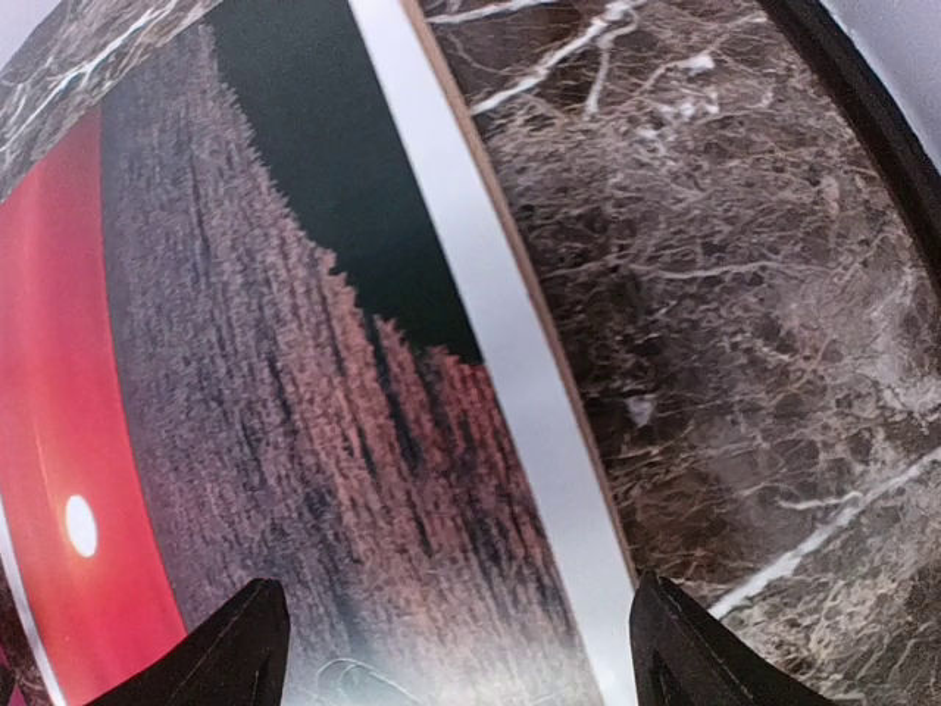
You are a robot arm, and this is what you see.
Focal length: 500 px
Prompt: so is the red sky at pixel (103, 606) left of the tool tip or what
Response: Yep.

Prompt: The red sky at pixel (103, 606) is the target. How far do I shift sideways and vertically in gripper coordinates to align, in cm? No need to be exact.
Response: left by 15, then down by 8

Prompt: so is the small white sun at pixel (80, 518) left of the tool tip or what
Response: Yep.

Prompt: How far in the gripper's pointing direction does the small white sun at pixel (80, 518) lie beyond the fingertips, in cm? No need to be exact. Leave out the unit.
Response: 5

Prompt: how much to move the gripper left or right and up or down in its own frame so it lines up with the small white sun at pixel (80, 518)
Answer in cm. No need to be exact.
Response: left by 16, then down by 5

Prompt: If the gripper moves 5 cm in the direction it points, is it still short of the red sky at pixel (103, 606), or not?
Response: Nope.

